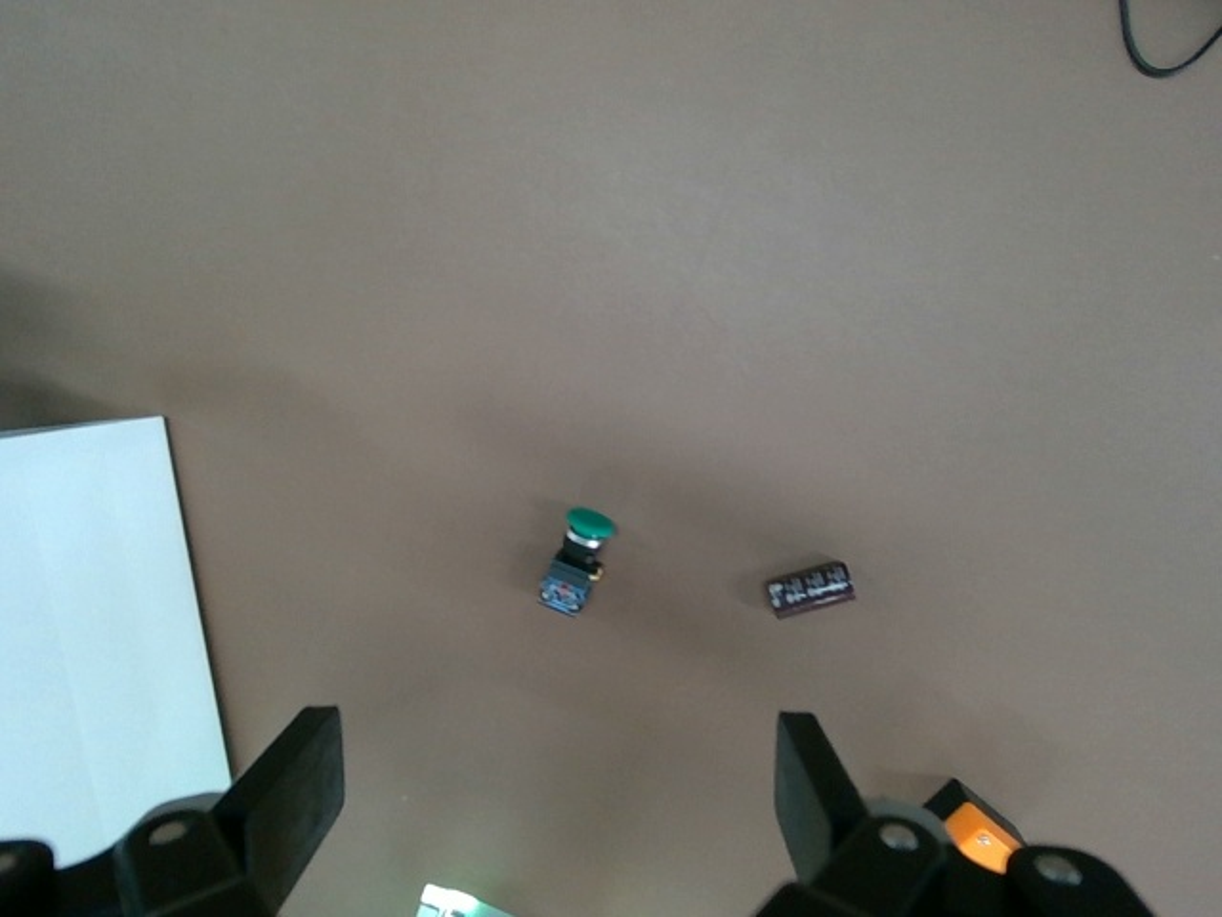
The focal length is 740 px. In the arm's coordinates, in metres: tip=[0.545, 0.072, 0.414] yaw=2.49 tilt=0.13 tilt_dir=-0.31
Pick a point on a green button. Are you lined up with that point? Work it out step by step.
Green button: pixel (587, 524)
Spot straight below the gripper: (660, 453)
Gap right in the image ≈ -0.054 m
Gap up in the image ≈ -0.051 m
Image right, in the arm's axes = (cos(yaw), sin(yaw)) = (cos(2.49), sin(2.49)) = (-0.795, 0.606)
Image up, in the arm's axes = (-sin(yaw), cos(yaw)) = (-0.606, -0.795)
Move = gap right * image right + gap up * image up = -0.054 * (-0.795, 0.606) + (-0.051) * (-0.606, -0.795) = (0.074, 0.008) m
New position = tip + move = (0.545, 0.072) + (0.074, 0.008) = (0.619, 0.080) m
Distance to move = sqrt(0.074^2 + 0.008^2) = 0.074 m
Lined up (within 0.02 m)? 0.074 >= 0.02, so no
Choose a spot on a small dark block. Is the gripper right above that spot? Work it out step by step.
Small dark block: pixel (816, 587)
Spot straight below the gripper: (660, 453)
Gap right in the image ≈ 0.119 m
Gap up in the image ≈ -0.099 m
Image right, in the arm's axes = (cos(yaw), sin(yaw)) = (cos(2.49), sin(2.49)) = (-0.795, 0.606)
Image up, in the arm's axes = (-sin(yaw), cos(yaw)) = (-0.606, -0.795)
Move = gap right * image right + gap up * image up = 0.119 * (-0.795, 0.606) + (-0.099) * (-0.606, -0.795) = (-0.035, 0.151) m
New position = tip + move = (0.545, 0.072) + (-0.035, 0.151) = (0.510, 0.223) m
Distance to move = sqrt((-0.035)^2 + 0.151^2) = 0.155 m
Lined up (within 0.02 m)? 0.155 >= 0.02, so no
